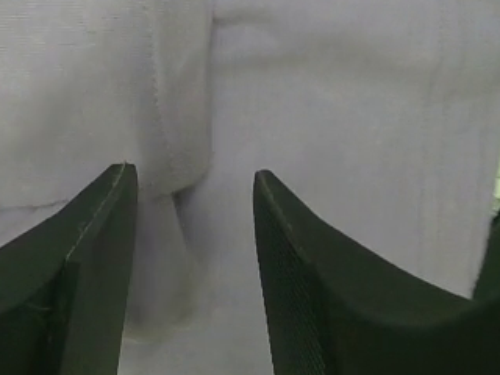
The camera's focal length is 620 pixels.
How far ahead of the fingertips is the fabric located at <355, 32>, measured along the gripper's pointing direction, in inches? Approx. 2.3 inches.
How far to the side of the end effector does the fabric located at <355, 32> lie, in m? Right by 0.051 meters.
